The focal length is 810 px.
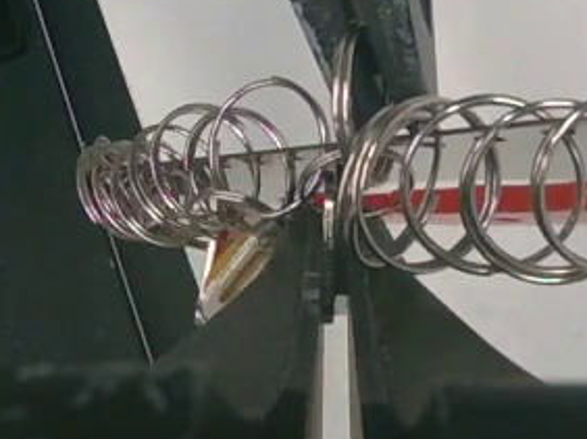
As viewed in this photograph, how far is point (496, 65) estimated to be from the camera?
1.526 ft

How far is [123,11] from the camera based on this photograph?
1.616ft

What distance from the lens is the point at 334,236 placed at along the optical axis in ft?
0.426

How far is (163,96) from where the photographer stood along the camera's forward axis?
0.474 metres

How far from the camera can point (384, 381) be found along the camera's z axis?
0.075 metres

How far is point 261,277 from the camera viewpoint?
10.9cm

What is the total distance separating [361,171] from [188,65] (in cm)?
36.0

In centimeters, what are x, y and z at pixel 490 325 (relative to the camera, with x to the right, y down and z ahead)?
(10.2, 5.5, 42.4)

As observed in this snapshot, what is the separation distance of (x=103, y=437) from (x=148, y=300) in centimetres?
41.3

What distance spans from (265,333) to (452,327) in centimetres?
2.1

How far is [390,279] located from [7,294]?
14.62 inches

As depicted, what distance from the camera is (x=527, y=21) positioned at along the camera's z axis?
1.550ft

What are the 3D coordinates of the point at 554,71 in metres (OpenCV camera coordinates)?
(0.153, -0.086, 0.461)

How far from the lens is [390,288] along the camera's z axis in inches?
4.13

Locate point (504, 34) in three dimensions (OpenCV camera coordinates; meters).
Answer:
(0.127, -0.111, 0.471)

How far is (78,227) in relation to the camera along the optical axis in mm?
450
